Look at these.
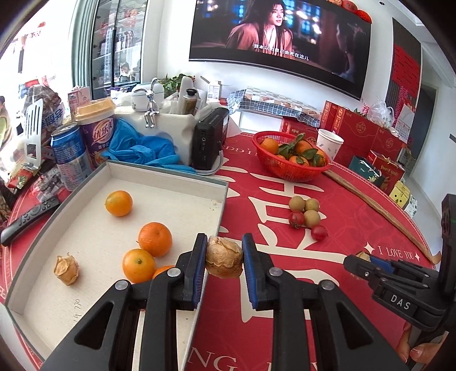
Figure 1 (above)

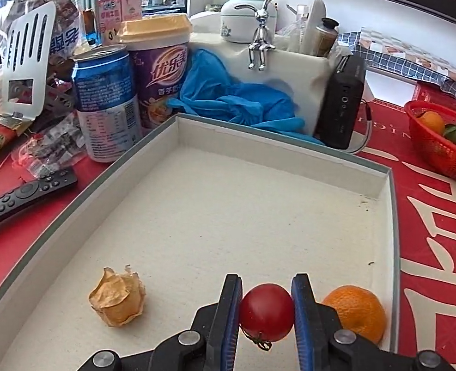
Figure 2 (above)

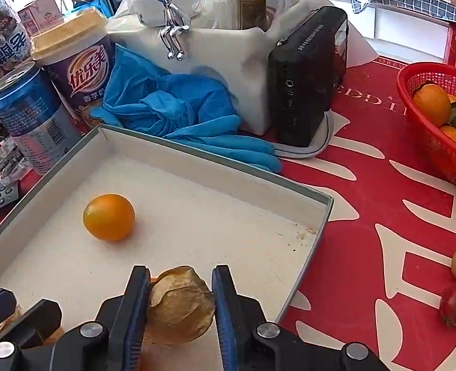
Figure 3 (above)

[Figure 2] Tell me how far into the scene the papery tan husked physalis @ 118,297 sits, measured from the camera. approximately 12.9cm
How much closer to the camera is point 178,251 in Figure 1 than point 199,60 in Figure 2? 10.6cm
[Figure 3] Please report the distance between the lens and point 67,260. approximately 18.9cm
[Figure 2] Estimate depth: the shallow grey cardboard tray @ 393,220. approximately 16.4cm
